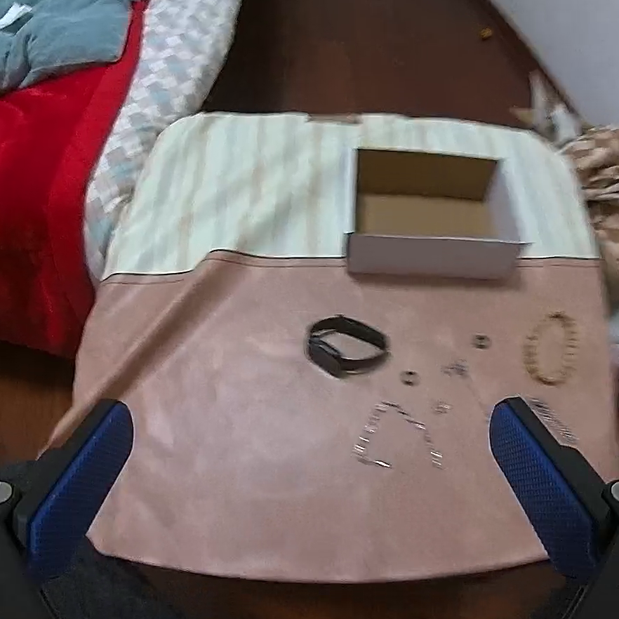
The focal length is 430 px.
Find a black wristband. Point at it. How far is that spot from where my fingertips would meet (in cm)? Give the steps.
Where the fingertips would meet: at (309, 385), depth ≈ 13.1 cm
Black wristband: at (325, 354), depth ≈ 41.1 cm
Forward = object depth − fingertip depth = 41.1 − 13.1 = 28.0 cm
Right of the fingertips ≈ 1.5 cm
Down from the fingertips ≈ 4.3 cm
Distance = √(forward² + right² + down²) = √(28.0² + 1.5² + 4.3²) = 28.4 cm
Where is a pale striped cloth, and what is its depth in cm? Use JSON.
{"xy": [262, 185], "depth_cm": 52.1}
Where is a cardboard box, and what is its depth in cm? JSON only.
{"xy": [426, 214], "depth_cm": 49.6}
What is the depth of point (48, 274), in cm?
51.8
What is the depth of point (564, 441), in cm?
34.8
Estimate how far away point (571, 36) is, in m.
1.11
